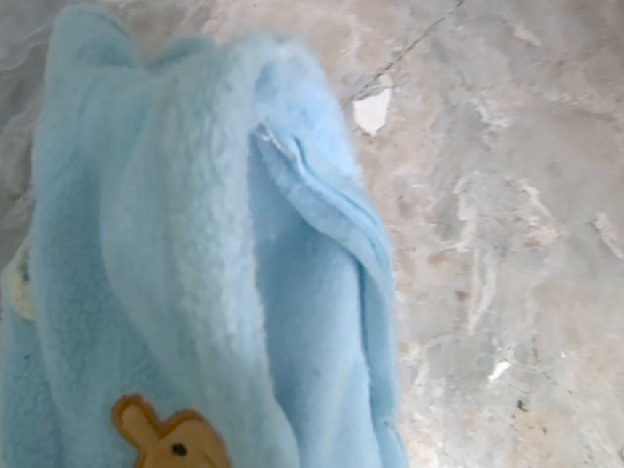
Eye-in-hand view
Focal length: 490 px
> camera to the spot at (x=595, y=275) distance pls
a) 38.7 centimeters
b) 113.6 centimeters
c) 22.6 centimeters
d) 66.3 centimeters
c
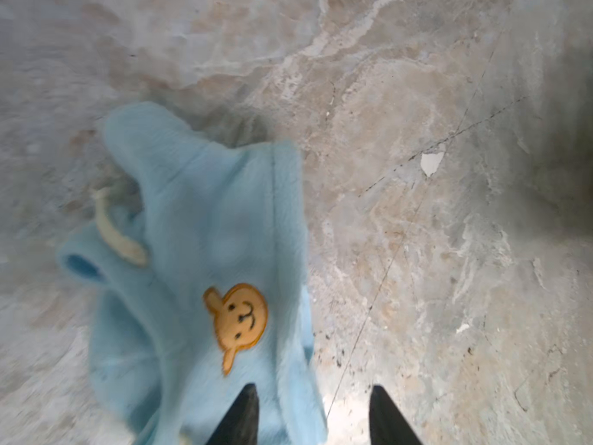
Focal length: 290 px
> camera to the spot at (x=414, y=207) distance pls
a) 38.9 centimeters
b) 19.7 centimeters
b
